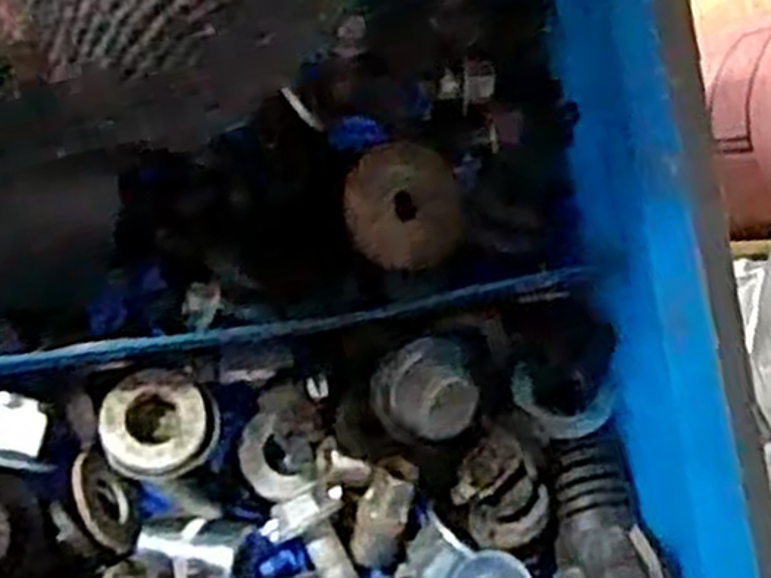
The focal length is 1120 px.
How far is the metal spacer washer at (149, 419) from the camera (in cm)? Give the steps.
Endpoints: (96, 426), (217, 426)
Actual size ≈ 2.8 cm
Size in pixels = 217 - 96 = 121 px
Depth = focal length · actual size / size in pixels = 1120 · 2.8 / 121 = 25.9 cm
